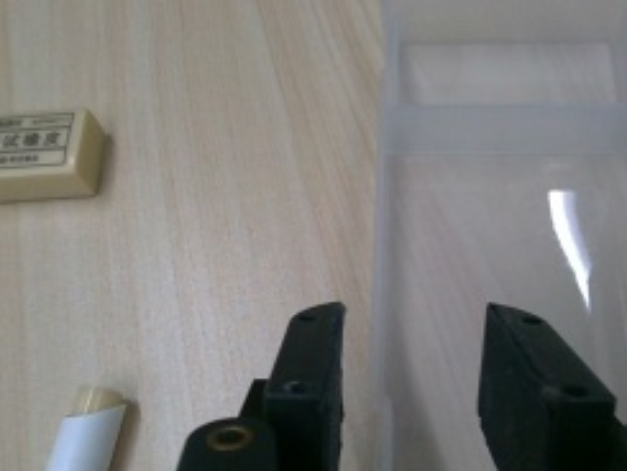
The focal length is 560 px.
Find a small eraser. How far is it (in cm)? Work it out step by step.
Position in the image: (37, 152)
Edge pixels: (31, 112), (37, 199)
Size in pixels = sqrt((37 - 31)^2 + (199 - 112)^2) = 87 px
Actual size ≈ 2.4 cm
Distance = focal length * actual size / size in pixels = 560 * 2.4 / 87 = 15.4 cm
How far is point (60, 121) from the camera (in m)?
0.154
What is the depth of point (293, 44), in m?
0.176
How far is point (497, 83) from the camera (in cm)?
16.6
